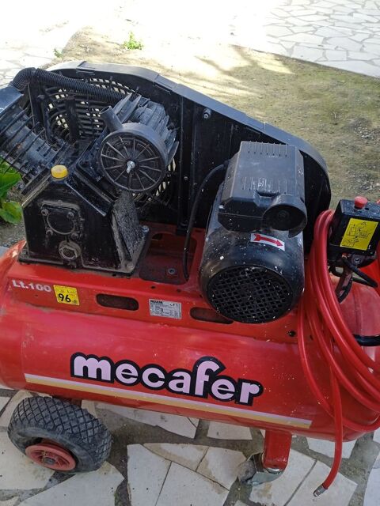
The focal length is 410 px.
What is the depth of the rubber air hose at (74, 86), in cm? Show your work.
Opposite edges: (13, 78), (124, 96)
Actual span ≈ 20.7 cm
Span in the image = √((124 - 13)² + (96 - 78)²) = 112 px
Depth = focal length · actual span / span in the image = 410 · 20.7 / 112 = 75.8 cm
